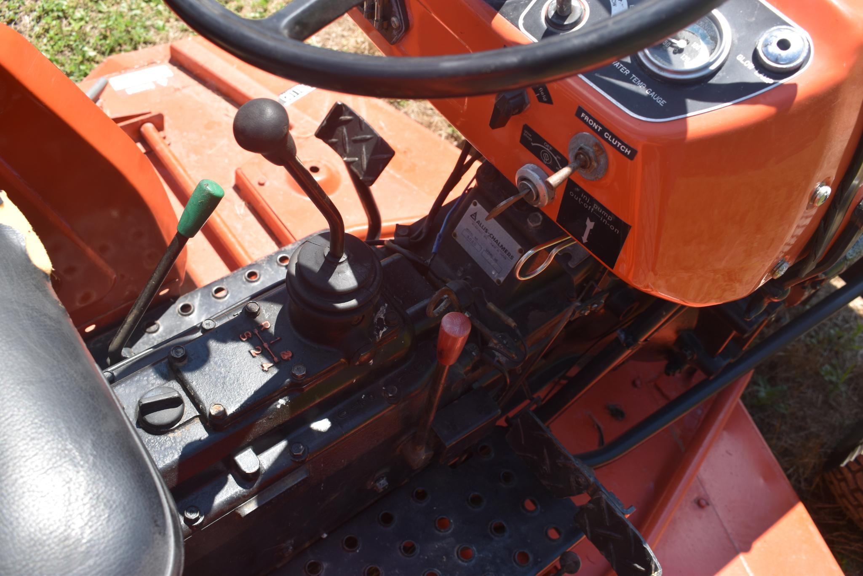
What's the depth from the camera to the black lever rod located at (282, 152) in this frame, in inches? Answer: It's about 40.4 inches away.
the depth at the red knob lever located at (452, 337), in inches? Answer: Around 42.4 inches.
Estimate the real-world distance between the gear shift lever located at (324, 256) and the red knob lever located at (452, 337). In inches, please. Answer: My estimate is 5.9 inches.
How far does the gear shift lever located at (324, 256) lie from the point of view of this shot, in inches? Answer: 44.2 inches or so.
